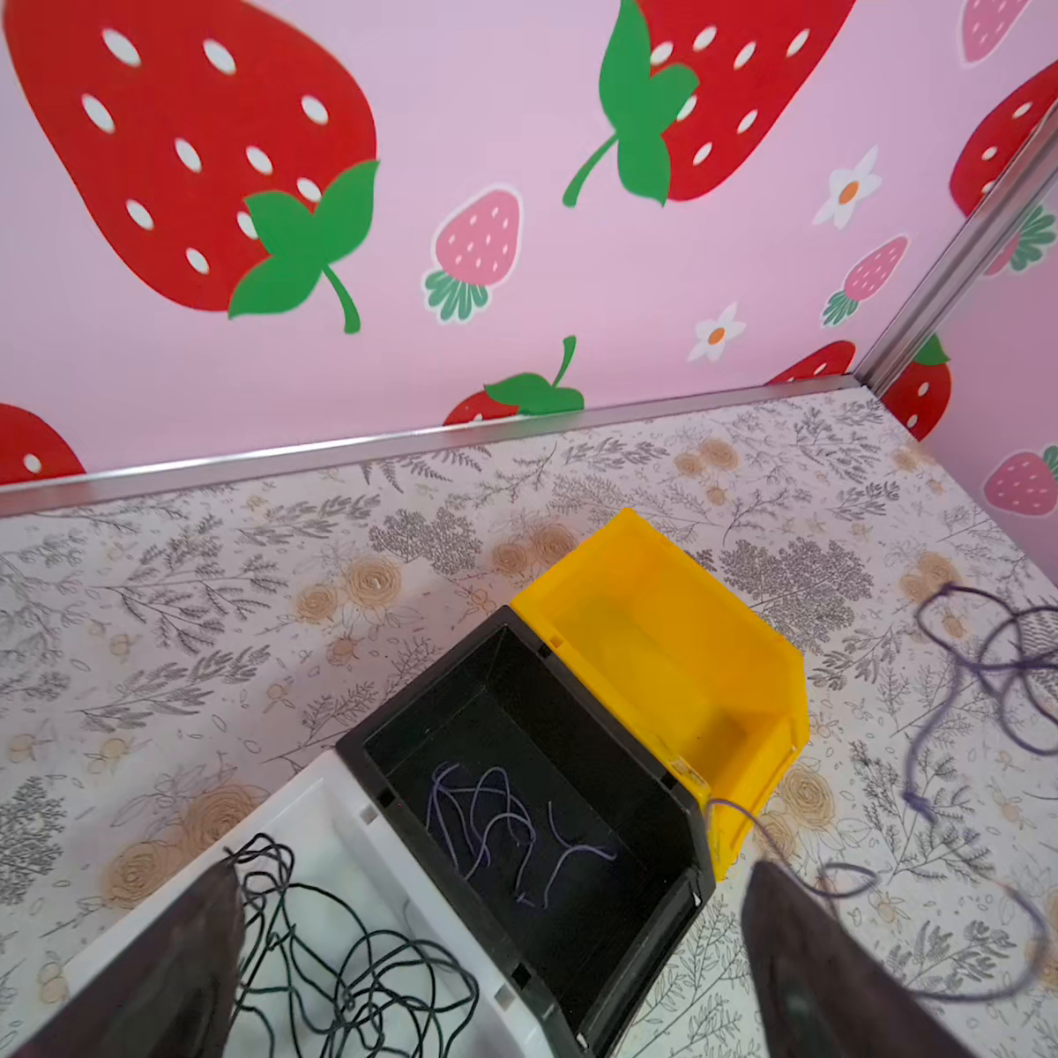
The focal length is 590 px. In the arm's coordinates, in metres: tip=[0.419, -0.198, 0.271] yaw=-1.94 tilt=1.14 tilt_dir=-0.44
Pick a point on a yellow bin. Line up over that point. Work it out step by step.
Yellow bin: pixel (683, 663)
Going straight down, the gripper lands at: (414, 1003)
Gap right in the picture ≈ 0.179 m
Gap up in the picture ≈ 0.186 m
Picture right, in the arm's axes = (cos(yaw), sin(yaw)) = (cos(-1.94), sin(-1.94)) = (-0.361, -0.933)
Picture up, in the arm's axes = (-sin(yaw), cos(yaw)) = (0.933, -0.361)
Move = gap right × picture right + gap up × picture up = 0.179 × (-0.361, -0.933) + 0.186 × (0.933, -0.361) = (0.109, -0.234) m
Goal = tip + move = (0.419, -0.198) + (0.109, -0.234) = (0.528, -0.432) m
Length of the move = √(0.109² + (-0.234)²) = 0.258 m
Lined up before moving (within 0.02 m)? 0.258 ≥ 0.02, so no
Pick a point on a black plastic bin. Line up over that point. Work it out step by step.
Black plastic bin: pixel (501, 707)
Going straight down, the gripper lands at: (414, 1003)
Gap right in the picture ≈ 0.046 m
Gap up in the picture ≈ 0.148 m
Picture right, in the arm's axes = (cos(yaw), sin(yaw)) = (cos(-1.94), sin(-1.94)) = (-0.361, -0.933)
Picture up, in the arm's axes = (-sin(yaw), cos(yaw)) = (0.933, -0.361)
Move = gap right × picture right + gap up × picture up = 0.046 × (-0.361, -0.933) + 0.148 × (0.933, -0.361) = (0.121, -0.096) m
Goal = tip + move = (0.419, -0.198) + (0.121, -0.096) = (0.540, -0.294) m
Length of the move = √(0.121² + (-0.096)²) = 0.154 m
Lined up before moving (within 0.02 m)? 0.154 ≥ 0.02, so no
